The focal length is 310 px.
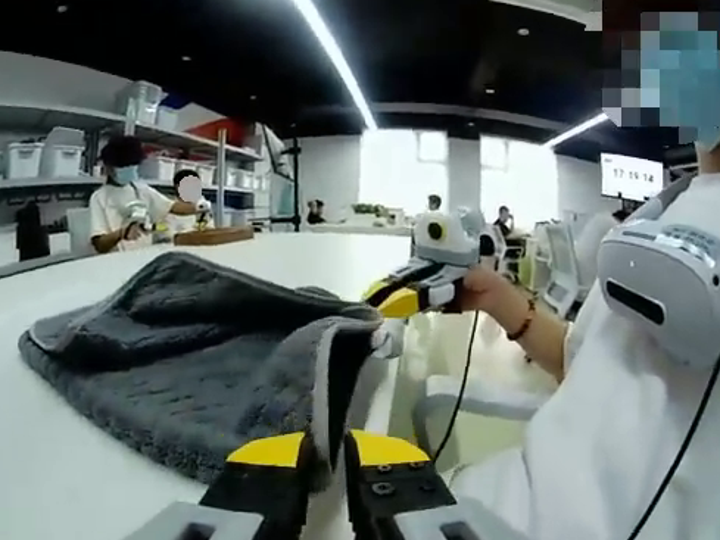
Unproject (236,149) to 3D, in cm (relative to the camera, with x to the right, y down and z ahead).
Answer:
(-162.1, -167.1, 377.0)

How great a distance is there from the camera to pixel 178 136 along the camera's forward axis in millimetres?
2680

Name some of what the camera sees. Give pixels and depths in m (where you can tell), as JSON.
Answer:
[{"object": "white shirt", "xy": [642, 428]}, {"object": "dark grey towel", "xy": [193, 347], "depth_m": 0.215}]

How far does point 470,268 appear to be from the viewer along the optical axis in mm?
388

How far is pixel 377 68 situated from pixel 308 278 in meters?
4.11

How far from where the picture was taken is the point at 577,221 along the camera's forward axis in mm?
5391

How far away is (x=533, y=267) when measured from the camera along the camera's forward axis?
11.592 feet

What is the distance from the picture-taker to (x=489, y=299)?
410mm

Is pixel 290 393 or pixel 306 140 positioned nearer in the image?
pixel 290 393

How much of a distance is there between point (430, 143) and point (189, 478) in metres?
6.29

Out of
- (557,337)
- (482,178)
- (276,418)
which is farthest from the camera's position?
(482,178)

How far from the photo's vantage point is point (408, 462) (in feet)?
0.27

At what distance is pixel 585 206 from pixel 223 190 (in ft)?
22.44

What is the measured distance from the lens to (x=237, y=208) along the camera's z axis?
178.78 inches

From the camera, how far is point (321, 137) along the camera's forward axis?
5.89 m

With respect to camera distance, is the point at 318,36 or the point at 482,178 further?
the point at 482,178

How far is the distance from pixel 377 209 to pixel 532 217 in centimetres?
356.8

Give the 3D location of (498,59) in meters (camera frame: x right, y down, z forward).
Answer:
(1.737, -2.544, 2.856)
